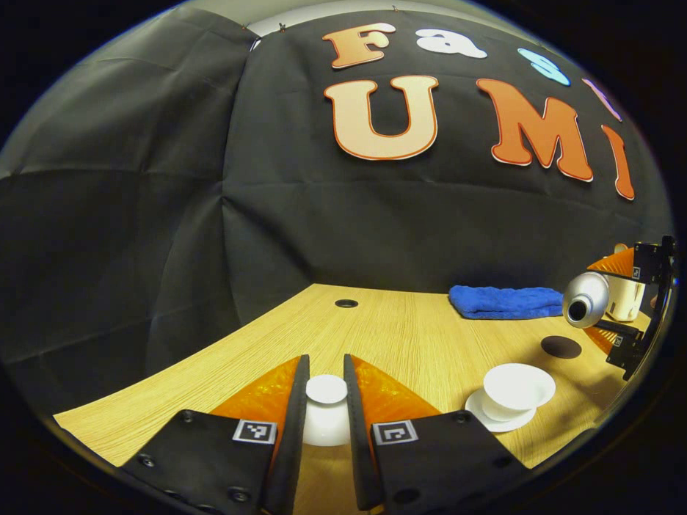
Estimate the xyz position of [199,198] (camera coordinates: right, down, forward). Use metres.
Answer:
(-0.382, -0.184, 0.526)

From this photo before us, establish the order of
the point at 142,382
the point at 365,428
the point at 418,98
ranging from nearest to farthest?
the point at 365,428, the point at 142,382, the point at 418,98

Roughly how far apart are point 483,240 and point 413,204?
0.712 feet

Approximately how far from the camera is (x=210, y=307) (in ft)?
1.942

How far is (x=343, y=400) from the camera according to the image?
0.316ft

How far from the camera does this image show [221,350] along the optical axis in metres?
0.287

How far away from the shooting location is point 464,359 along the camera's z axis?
295mm

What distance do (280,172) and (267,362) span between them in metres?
0.572

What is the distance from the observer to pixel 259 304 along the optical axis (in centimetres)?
73.6

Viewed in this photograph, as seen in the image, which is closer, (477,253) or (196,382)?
(196,382)

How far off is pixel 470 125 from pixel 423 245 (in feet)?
1.304

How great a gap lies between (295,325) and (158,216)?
0.413 metres

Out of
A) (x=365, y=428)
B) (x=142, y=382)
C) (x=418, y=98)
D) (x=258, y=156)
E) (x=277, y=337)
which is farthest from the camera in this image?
(x=258, y=156)

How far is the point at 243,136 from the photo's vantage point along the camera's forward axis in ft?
1.950

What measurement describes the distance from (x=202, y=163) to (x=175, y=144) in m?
0.111

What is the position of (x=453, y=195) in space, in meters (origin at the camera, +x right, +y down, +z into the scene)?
(0.283, -0.178, 0.533)

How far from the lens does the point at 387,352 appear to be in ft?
1.106

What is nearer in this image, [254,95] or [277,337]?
[277,337]

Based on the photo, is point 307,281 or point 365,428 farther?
point 307,281

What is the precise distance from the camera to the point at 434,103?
0.460 m

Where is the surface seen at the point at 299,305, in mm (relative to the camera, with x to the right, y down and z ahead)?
(-103, 130, 542)

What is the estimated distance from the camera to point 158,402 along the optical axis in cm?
14.0

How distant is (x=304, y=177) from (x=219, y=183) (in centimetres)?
25.7
